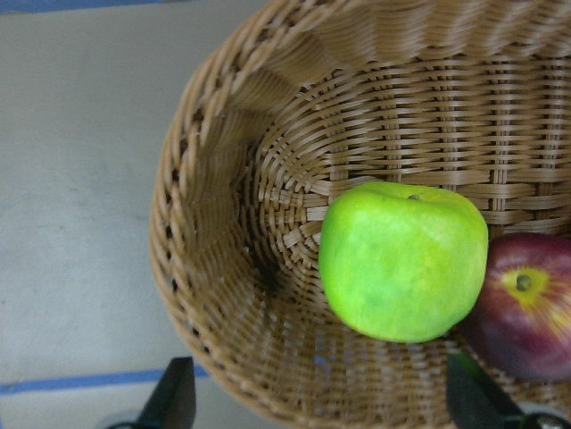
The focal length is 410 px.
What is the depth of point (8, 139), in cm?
23.8
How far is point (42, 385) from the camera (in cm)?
28.2
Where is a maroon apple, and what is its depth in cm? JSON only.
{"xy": [516, 326], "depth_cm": 20.1}
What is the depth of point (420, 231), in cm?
19.1
